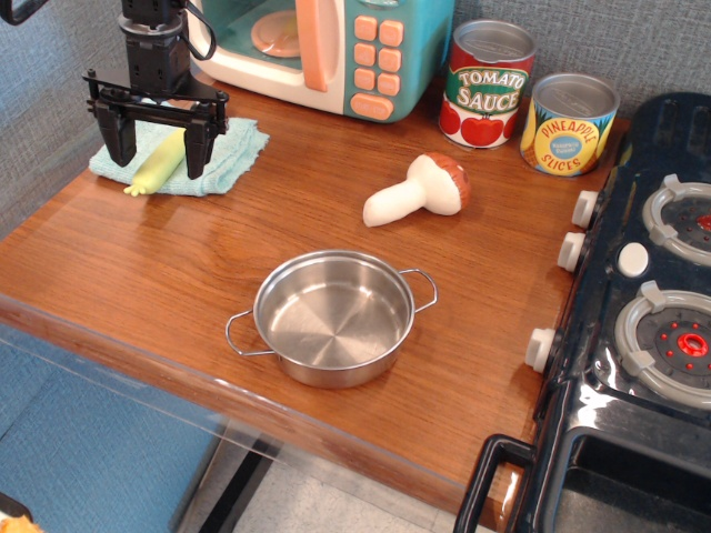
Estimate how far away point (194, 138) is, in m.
0.482
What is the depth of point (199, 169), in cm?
50.0
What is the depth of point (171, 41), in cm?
45.3
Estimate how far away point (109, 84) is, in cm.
47.1
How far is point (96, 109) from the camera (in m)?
0.488
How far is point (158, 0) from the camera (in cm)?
42.7
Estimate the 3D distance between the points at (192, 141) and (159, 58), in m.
0.061
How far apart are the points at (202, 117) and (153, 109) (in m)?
0.039
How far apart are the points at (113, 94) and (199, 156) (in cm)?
7.3
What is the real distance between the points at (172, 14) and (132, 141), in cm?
11.2
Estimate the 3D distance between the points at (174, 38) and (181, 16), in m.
0.020
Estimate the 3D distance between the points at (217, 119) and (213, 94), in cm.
1.8
